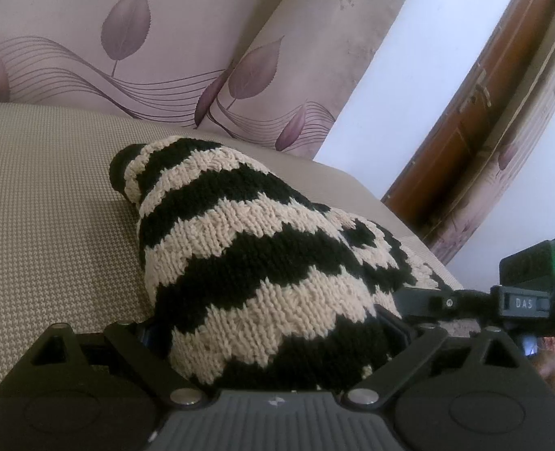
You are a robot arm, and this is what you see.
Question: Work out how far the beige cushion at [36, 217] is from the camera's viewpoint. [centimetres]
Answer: 13.0

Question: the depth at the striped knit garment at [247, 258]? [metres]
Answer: 0.097

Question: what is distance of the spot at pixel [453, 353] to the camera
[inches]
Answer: 3.2

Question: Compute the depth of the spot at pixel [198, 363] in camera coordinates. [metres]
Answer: 0.087

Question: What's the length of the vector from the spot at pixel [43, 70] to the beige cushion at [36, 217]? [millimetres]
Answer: 185

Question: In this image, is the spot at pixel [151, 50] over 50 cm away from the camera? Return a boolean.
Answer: False

